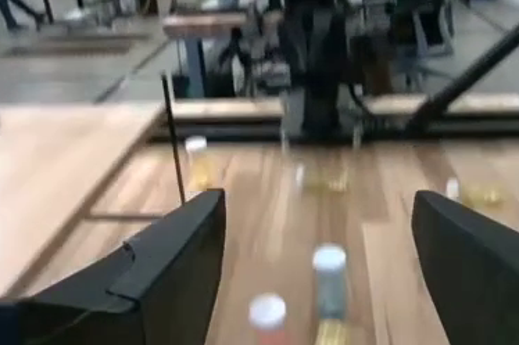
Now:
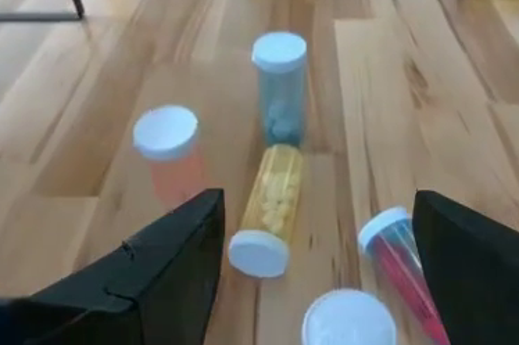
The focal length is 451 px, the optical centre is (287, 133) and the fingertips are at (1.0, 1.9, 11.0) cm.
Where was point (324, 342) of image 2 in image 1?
out of view
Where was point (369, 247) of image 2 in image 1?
out of view
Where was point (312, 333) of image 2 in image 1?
out of view
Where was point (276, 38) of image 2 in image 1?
[328, 250]
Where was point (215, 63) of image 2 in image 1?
[281, 255]
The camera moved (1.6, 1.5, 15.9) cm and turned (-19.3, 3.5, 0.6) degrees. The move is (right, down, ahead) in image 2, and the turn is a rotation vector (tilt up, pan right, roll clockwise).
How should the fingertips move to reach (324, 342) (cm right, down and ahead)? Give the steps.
Match in image 1: out of view, so can't triangulate
Estimated depth ≈ 12.1 cm
Right of the camera = (x - centre x) × depth / focal length = (324 - 287) × 12.1 / 451 = 1.0 cm
Down from the camera = (y - centre y) × depth / focal length = (342 - 133) × 12.1 / 451 = 5.6 cm
From the fingertips = (right, down, depth) - fingertips = (1.0, 5.6, 12.1) - (1.0, 1.9, 11.0) = (0.0, 3.7, 1.1) cm
Would closing now pinch that exact spot? no
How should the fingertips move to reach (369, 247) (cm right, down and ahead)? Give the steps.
Match in image 1: out of view, so can't triangulate
Estimated depth ≈ 19.4 cm
Right of the camera = (x - centre x) × depth / focal length = (369 - 287) × 19.4 / 451 = 3.5 cm
Down from the camera = (y - centre y) × depth / focal length = (247 - 133) × 19.4 / 451 = 4.9 cm
From the fingertips = (right, down, depth) - fingertips = (3.5, 4.9, 19.4) - (1.0, 1.9, 11.0) = (2.5, 3.0, 8.4) cm
Would closing now pinch that exact spot? no
